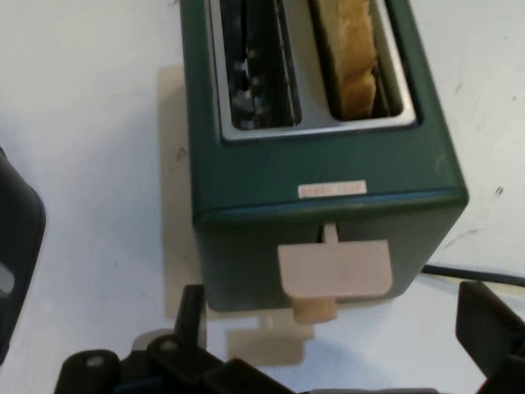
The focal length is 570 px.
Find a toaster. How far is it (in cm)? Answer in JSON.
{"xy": [319, 183], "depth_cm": 26.3}
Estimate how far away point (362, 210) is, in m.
0.26
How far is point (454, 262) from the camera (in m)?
0.42
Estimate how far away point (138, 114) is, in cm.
49.1
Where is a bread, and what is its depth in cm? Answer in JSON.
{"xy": [349, 41], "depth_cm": 25.3}
